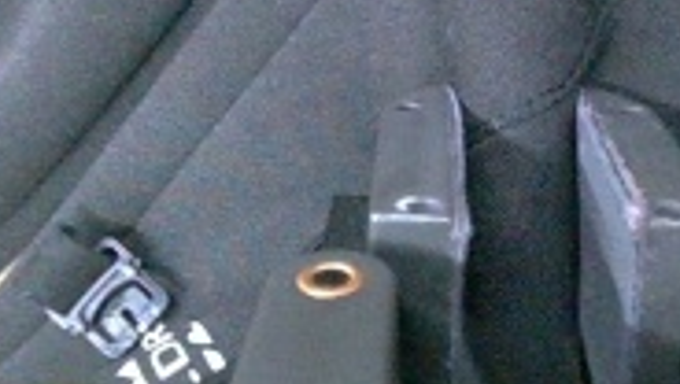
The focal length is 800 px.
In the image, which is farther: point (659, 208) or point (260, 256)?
point (260, 256)

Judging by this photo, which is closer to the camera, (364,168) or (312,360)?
(312,360)

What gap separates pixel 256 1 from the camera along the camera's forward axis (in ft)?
0.351

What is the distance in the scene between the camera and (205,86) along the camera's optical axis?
109 mm

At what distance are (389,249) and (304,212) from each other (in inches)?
1.25

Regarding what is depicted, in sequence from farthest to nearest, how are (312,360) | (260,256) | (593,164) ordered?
(260,256) > (593,164) > (312,360)

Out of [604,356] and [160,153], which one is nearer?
[604,356]

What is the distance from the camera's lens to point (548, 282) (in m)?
0.091

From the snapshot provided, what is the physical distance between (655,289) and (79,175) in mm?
81

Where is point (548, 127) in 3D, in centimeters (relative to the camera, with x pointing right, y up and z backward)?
(2.4, 0.7, -9.0)

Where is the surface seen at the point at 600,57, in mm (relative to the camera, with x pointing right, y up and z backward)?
(32, 16, -95)

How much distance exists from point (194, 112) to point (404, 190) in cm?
4.3

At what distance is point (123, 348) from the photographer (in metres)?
0.111

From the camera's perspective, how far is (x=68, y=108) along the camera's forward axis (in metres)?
0.114

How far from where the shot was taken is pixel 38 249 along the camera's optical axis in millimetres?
116

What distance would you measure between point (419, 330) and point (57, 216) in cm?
6.3

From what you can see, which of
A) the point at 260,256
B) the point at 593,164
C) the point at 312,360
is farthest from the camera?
the point at 260,256

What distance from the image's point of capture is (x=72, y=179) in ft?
0.390

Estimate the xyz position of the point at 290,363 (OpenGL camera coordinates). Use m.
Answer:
(-0.003, -0.013, -0.062)

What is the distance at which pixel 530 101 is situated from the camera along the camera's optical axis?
90mm

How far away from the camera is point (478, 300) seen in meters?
0.092

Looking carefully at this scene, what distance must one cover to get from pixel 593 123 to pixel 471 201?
0.053 feet
